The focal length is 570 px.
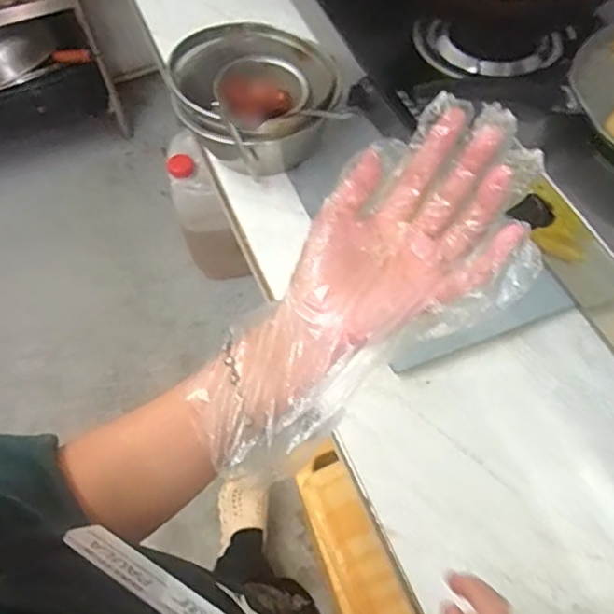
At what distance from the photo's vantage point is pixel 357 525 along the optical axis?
868 millimetres

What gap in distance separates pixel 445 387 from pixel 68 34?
140.2 centimetres

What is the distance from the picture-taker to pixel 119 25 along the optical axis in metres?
1.858

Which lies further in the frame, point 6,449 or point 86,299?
point 86,299

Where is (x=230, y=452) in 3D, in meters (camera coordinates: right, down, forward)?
(-0.040, 0.075, 0.293)

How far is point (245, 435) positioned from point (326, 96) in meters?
0.586

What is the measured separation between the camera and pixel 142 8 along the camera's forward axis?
3.523ft

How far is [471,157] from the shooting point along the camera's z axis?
1.053 feet

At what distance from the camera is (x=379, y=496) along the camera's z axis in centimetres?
59.5

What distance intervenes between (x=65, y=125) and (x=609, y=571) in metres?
1.716

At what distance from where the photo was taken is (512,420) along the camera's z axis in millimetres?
635

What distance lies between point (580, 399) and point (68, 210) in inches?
60.38

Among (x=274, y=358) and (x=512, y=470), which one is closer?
(x=274, y=358)

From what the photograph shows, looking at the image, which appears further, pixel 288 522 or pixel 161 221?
pixel 161 221

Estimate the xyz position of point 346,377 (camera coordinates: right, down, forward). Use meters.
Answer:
(0.022, 0.039, 0.314)

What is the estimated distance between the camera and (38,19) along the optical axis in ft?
4.817

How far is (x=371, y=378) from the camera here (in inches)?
25.62

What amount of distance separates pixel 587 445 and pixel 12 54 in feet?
5.205

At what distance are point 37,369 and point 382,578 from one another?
41.09 inches

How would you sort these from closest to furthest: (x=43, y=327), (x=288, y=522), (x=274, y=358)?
(x=274, y=358), (x=288, y=522), (x=43, y=327)

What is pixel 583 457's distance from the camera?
602 millimetres

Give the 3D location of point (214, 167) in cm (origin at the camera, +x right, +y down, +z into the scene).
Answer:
(-13.8, -20.7, 84.2)

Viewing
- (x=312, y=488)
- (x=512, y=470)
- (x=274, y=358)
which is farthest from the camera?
(x=312, y=488)
